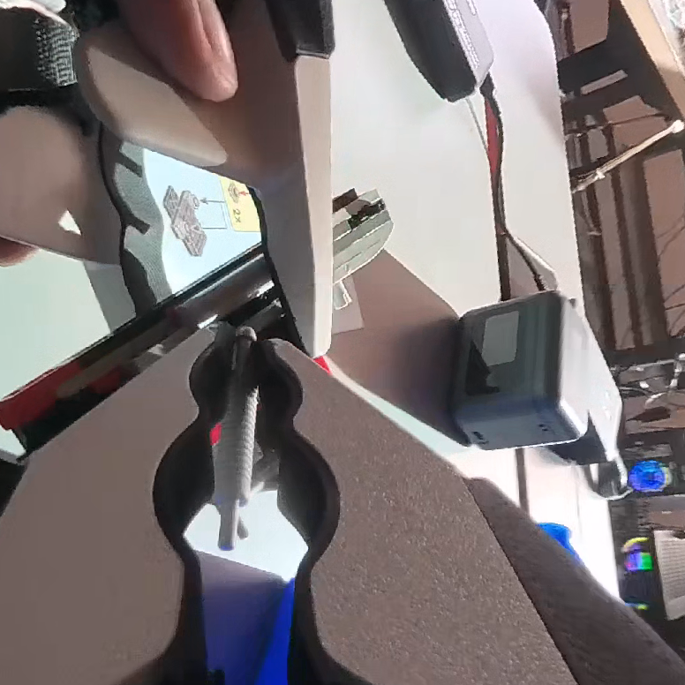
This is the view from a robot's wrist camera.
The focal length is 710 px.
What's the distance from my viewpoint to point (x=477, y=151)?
512 mm.
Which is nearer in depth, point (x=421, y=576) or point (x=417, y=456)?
Point (x=421, y=576).
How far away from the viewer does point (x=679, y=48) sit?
1399 mm.
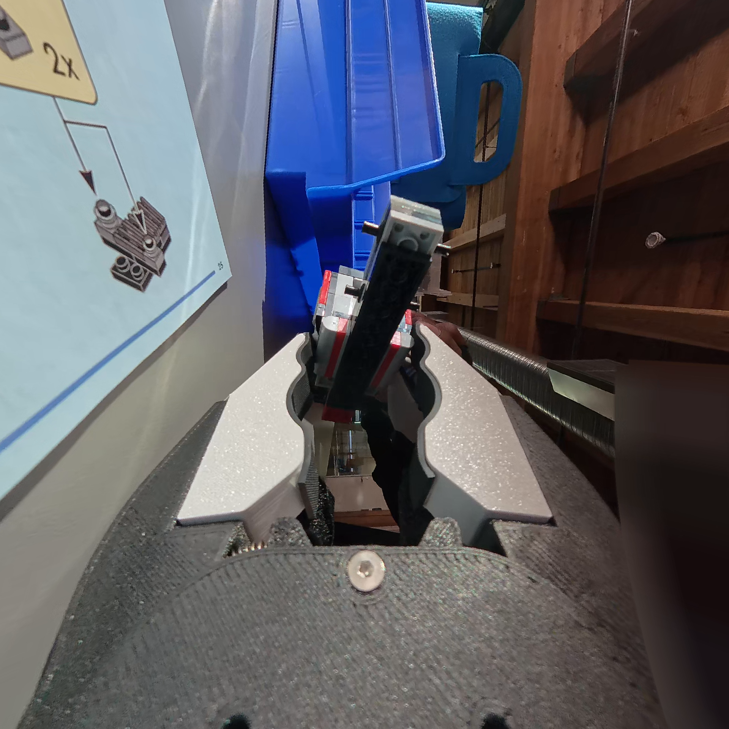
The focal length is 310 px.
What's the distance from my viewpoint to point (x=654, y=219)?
2615 mm.
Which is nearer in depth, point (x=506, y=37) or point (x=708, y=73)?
Point (x=708, y=73).
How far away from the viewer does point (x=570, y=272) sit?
3666 mm.
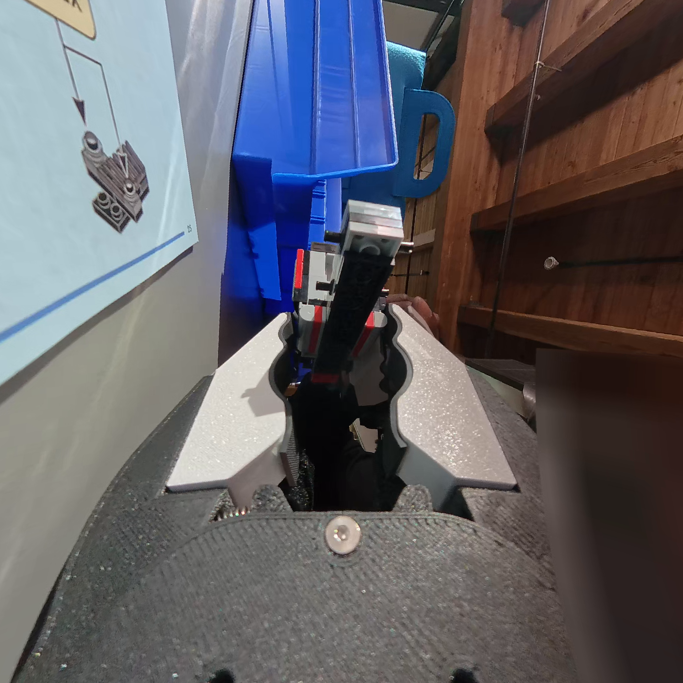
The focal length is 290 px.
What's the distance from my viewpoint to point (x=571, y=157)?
2778 mm.
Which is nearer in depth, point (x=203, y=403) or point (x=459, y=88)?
Point (x=203, y=403).
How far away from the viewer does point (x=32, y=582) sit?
49 mm.
